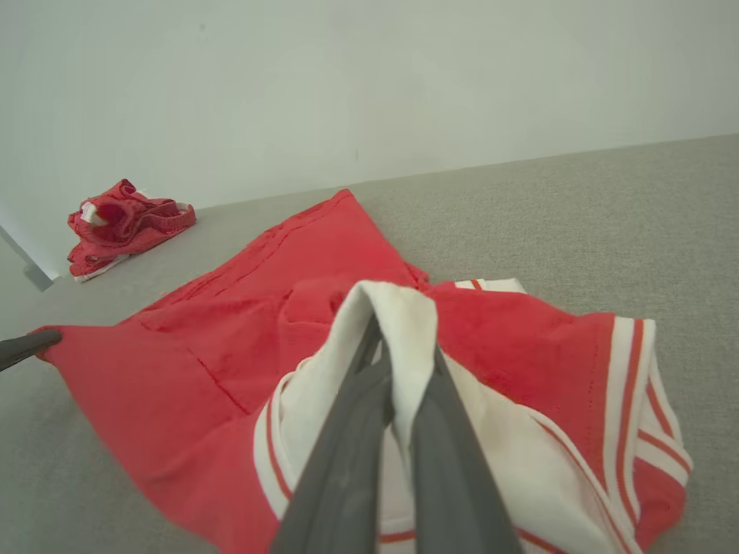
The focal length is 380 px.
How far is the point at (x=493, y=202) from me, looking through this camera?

34.6 cm

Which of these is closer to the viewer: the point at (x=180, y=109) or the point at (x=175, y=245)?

the point at (x=175, y=245)

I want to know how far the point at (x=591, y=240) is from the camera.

24.7 cm

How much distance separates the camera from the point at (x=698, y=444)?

13.6 cm

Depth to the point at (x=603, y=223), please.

26.1 cm

